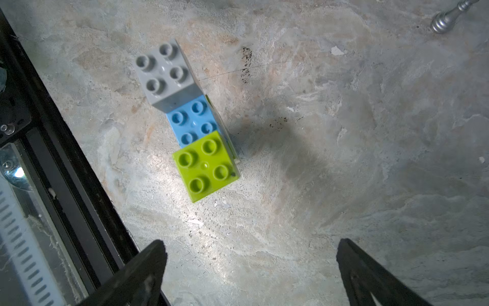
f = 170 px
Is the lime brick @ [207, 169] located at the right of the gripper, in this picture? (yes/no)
no

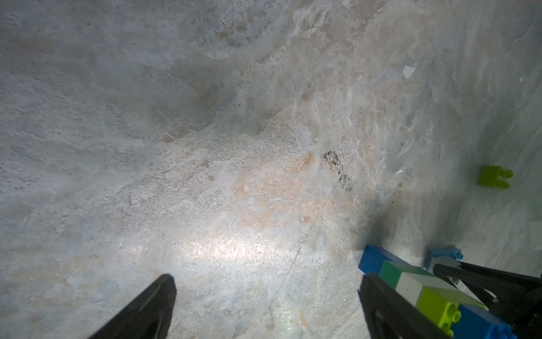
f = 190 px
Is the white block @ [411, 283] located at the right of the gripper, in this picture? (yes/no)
yes

